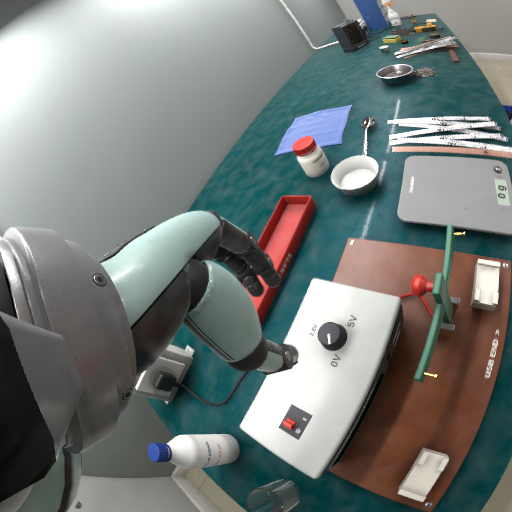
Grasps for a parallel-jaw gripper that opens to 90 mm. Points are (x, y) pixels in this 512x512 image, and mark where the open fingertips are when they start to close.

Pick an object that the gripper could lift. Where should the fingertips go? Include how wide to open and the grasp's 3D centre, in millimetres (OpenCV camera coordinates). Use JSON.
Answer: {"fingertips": [[466, 283], [502, 290]], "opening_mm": 58, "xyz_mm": [304, 41, 213]}

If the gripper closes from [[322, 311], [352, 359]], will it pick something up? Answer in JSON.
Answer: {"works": true}

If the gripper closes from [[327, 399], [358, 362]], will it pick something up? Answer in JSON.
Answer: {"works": false, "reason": "misses"}

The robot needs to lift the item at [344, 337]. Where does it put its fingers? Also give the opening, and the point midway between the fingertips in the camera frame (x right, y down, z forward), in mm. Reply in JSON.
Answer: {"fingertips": [[319, 355], [348, 319]], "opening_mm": 50, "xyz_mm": [85, 89, 242]}

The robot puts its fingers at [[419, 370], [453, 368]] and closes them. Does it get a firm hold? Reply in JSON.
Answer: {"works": false, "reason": "finger_hits_object"}

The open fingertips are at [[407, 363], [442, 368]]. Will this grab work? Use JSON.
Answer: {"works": false, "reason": "off_balance"}

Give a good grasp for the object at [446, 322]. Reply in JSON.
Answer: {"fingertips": [[421, 295], [456, 299]]}

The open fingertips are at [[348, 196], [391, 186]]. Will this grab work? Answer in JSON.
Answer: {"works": false, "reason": "finger_hits_object"}

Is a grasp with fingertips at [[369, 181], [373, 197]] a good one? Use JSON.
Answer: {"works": true}

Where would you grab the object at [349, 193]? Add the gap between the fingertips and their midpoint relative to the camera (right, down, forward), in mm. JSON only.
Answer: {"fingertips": [[340, 198], [382, 187]], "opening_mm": 90, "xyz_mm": [207, -124, 432]}

